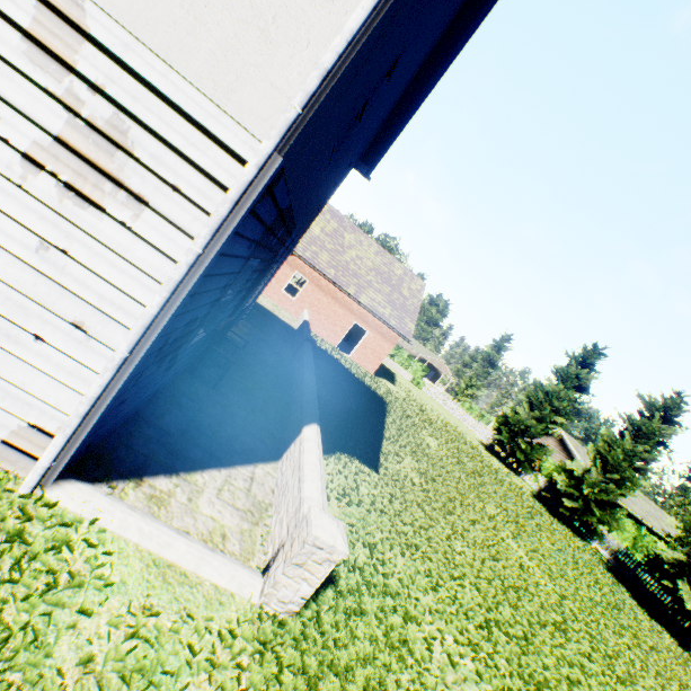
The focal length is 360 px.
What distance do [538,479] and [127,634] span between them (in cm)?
3160

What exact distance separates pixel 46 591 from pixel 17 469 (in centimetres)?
112

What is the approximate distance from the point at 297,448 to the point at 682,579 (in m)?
19.8

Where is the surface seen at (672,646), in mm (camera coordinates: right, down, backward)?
(12520, 11507, -13830)

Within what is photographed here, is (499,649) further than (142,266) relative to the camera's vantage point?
Yes

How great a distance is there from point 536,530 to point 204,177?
18.4 metres

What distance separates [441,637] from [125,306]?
19.4ft

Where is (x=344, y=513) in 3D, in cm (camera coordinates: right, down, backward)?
(-1, 290, -630)

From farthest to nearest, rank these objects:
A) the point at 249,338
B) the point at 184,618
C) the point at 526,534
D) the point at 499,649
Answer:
the point at 526,534 > the point at 249,338 > the point at 499,649 > the point at 184,618

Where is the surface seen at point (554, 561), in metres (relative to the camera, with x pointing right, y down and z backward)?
(7.46, 7.72, -12.92)

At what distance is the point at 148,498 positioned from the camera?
3852 mm

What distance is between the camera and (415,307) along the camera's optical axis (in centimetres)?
2629

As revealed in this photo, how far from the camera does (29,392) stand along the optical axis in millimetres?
3039

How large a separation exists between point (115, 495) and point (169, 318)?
1989mm

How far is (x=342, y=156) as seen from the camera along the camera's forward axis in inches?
263

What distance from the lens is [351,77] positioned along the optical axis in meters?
3.14

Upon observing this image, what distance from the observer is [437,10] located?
205 inches

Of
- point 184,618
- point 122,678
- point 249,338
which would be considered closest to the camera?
point 122,678

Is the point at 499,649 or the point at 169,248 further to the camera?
the point at 499,649

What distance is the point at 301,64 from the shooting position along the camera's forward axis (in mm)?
2735

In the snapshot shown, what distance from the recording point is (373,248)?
1065 inches

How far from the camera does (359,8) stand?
2594 millimetres

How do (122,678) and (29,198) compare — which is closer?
(122,678)
